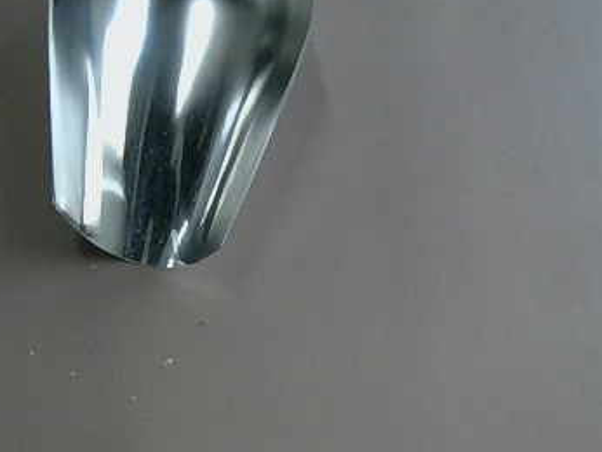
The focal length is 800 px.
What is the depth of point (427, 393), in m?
0.333
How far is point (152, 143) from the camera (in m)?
0.314
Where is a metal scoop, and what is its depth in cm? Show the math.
Location: (180, 19)
Opposite edges: (51, 95), (284, 95)
Apparent size = 284 − 51 = 233 px
True size ≈ 8.9 cm
Distance = focal length × true size / apparent size = 800 × 8.9 / 233 = 30.6 cm
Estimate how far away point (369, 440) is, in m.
0.332
